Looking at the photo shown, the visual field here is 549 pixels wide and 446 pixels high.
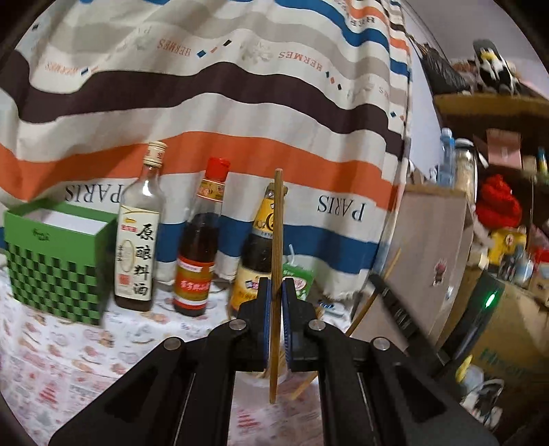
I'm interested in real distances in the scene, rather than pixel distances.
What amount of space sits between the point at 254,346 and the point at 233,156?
32.6 centimetres

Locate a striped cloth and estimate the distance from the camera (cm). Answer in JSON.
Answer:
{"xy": [240, 103], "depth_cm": 31.7}

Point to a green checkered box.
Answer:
[51,261]

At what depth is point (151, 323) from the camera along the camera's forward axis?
0.256 meters

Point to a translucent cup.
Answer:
[285,372]

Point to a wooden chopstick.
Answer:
(278,220)

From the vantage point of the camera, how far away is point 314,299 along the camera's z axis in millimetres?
492

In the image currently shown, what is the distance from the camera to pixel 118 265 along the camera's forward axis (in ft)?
0.794

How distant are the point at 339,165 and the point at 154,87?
1.244 feet

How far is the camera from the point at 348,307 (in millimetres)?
496

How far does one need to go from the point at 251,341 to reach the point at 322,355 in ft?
0.089

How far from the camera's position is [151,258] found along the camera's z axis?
0.871 ft

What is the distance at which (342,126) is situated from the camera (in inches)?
15.56

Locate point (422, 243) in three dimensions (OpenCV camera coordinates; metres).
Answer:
(0.311, 0.029, 0.360)

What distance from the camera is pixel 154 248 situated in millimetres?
267

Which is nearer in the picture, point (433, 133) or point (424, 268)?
point (424, 268)

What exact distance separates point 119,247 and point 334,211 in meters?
0.384

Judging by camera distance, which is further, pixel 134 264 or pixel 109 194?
pixel 109 194

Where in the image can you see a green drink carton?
(299,278)

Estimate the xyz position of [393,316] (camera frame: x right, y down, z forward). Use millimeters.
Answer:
(98, 72, 142)

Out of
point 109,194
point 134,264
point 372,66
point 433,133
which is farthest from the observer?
point 433,133

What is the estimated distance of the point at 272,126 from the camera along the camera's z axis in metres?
0.318
